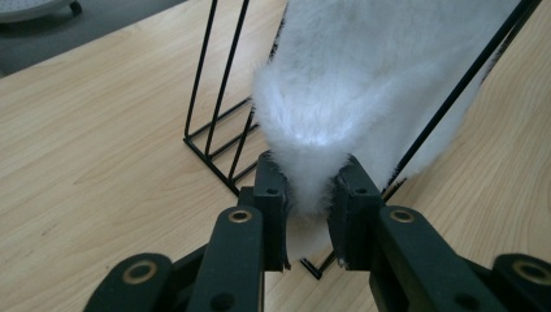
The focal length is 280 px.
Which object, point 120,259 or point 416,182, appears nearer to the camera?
point 120,259

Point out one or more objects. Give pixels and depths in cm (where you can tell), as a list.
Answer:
- rack wires [221,122]
- fluffy cloth [325,130]: 9.1 cm

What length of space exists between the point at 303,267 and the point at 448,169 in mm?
150

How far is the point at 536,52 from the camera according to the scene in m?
0.331

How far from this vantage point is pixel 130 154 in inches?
9.57

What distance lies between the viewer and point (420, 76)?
9.9cm

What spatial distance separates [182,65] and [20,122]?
0.162m

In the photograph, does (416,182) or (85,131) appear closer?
(416,182)

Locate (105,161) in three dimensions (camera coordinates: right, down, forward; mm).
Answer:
(-143, 5, 238)

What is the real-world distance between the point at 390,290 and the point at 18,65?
1.650 meters

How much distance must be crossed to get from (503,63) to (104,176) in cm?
42.9

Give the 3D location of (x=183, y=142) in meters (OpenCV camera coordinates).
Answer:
(-0.081, -0.012, 0.251)

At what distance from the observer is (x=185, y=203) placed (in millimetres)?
217

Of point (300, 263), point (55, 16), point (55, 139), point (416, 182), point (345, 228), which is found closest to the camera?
point (345, 228)

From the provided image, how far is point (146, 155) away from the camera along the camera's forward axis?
0.243 m

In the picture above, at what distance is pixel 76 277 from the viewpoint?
185 mm

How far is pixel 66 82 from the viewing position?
0.296m

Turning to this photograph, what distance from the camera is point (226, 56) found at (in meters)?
0.322
